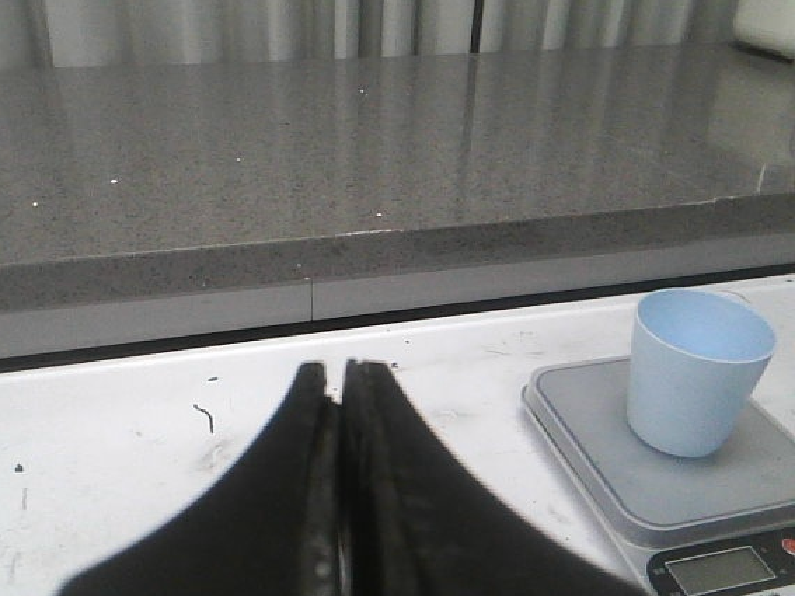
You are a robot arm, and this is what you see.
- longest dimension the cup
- Roughly 10.1cm.
